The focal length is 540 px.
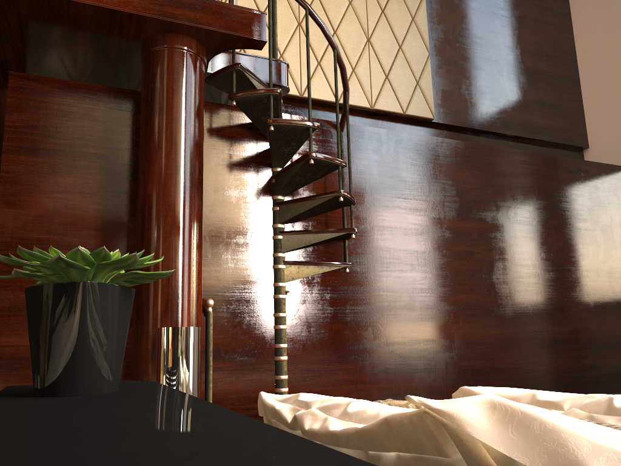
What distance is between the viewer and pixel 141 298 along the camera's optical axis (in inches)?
94.4

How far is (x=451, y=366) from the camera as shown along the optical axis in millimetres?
3387

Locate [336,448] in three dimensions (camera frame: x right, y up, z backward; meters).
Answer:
(0.03, -0.25, -0.63)

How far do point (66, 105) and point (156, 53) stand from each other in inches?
21.6

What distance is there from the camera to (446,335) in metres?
3.42

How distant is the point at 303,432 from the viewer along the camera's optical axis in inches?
27.4

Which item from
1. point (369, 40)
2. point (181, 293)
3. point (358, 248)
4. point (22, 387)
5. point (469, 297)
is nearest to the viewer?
point (22, 387)

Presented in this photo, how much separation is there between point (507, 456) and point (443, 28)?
16.0 ft

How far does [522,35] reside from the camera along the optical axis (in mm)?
5145

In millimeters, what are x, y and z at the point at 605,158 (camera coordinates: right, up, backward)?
(2781, 700, -5069)

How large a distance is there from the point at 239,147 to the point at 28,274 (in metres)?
2.48

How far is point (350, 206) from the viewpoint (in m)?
3.06

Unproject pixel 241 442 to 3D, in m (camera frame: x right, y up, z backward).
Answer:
(-0.04, -0.13, -0.34)

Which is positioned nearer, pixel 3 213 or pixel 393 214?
pixel 3 213

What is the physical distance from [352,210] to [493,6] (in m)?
3.20

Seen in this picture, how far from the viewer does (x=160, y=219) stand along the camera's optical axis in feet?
8.01

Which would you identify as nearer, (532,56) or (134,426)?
(134,426)

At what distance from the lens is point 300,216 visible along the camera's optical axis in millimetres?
3039

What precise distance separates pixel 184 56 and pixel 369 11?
7.51ft

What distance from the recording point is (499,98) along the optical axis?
15.9 feet

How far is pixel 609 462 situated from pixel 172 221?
7.51ft

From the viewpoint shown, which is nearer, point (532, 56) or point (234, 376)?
point (234, 376)

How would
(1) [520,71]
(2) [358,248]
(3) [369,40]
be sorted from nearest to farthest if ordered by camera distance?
(2) [358,248]
(3) [369,40]
(1) [520,71]
